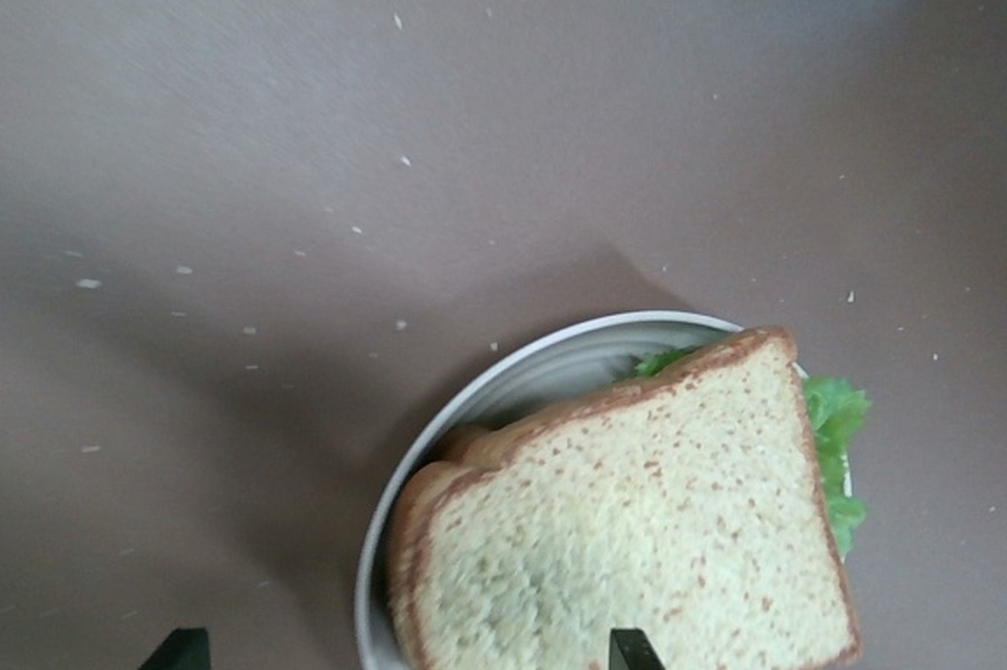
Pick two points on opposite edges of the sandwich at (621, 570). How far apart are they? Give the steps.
Real size ≈ 14.1 cm
Opposite edges: (404, 651), (823, 495)
Size in the image = sqrt((823 - 404)^2 + (651 - 495)^2) = 447 px
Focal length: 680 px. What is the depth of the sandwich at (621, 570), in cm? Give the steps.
Distance from the camera = focal length * real size / size in the image = 680 * 14.1 / 447 = 21.4 cm
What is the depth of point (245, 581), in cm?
23.8
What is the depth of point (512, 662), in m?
0.197
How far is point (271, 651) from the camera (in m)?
0.248
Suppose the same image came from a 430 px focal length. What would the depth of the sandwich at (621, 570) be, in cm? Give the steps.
Distance from the camera = focal length * real size / size in the image = 430 * 14.1 / 447 = 13.6 cm
